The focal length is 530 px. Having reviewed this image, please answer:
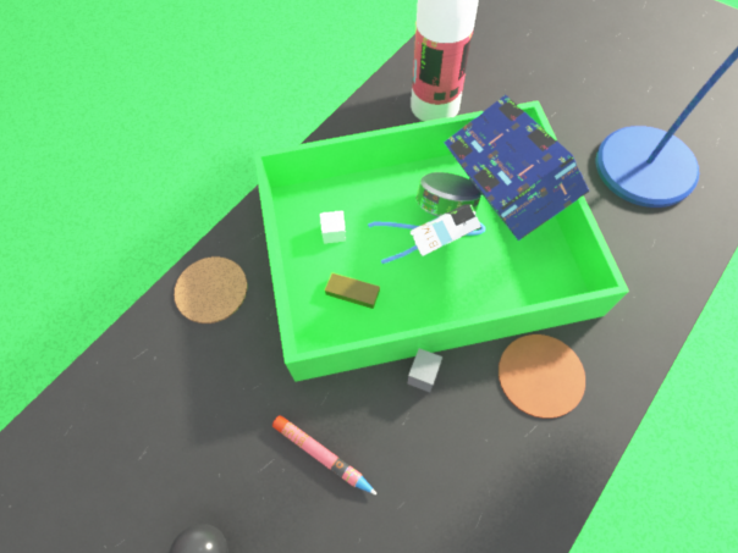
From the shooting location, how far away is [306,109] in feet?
6.628

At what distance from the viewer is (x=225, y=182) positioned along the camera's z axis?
6.159 feet

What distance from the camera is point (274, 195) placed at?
2.546ft

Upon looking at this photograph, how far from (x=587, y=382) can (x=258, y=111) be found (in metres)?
1.708

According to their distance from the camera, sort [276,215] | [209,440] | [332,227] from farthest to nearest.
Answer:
1. [276,215]
2. [332,227]
3. [209,440]

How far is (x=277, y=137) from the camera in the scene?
196.3 cm

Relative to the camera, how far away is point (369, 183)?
0.782 metres

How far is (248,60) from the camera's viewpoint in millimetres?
2143

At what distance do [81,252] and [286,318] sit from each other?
4.705 ft

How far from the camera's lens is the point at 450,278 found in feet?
2.330

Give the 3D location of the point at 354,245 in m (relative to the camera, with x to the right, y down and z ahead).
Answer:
(-0.019, -0.042, 0.736)

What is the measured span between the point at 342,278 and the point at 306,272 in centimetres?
5.6

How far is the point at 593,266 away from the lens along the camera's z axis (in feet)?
2.204

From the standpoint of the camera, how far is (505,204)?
0.591 metres

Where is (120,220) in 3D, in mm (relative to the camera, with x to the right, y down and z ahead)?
(-848, -192, 1817)

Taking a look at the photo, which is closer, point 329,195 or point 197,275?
point 197,275

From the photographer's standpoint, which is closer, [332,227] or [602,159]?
[332,227]

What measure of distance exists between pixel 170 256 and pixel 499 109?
1.356 metres

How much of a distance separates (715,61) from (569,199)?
501mm

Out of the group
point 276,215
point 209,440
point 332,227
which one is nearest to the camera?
point 209,440

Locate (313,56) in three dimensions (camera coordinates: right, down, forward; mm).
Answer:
(-223, -882, 2143)

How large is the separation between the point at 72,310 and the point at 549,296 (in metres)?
1.520
